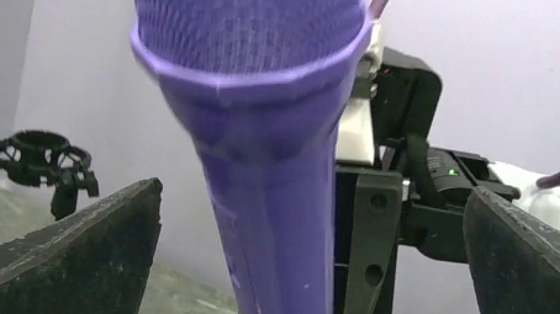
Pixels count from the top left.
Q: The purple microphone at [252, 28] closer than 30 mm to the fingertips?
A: no
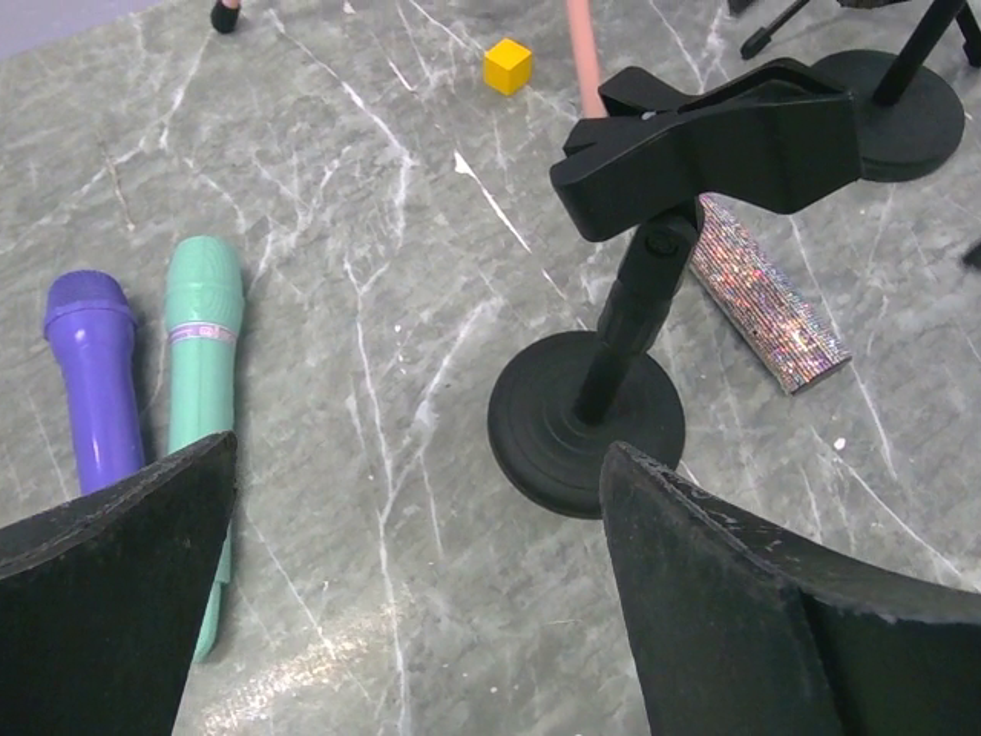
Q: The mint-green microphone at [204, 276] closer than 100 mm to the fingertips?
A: no
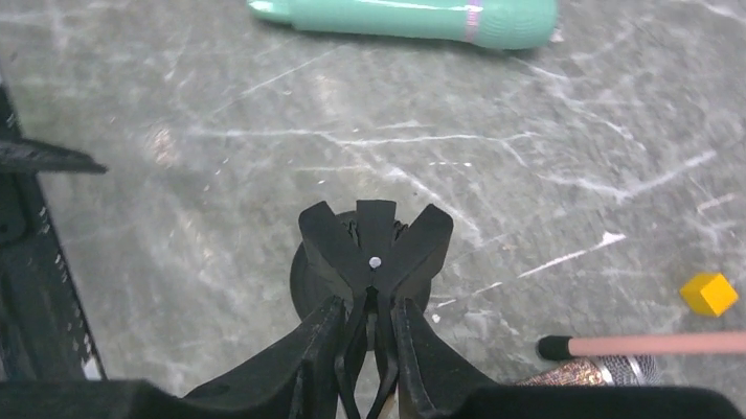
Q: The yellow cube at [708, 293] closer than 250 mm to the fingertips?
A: no
